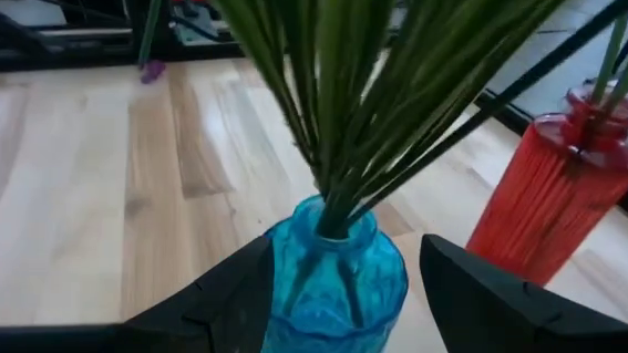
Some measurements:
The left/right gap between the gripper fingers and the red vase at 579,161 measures 0.11 m to the right.
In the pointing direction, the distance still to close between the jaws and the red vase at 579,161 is 0.07 m.
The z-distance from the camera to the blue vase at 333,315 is 0.12 m.
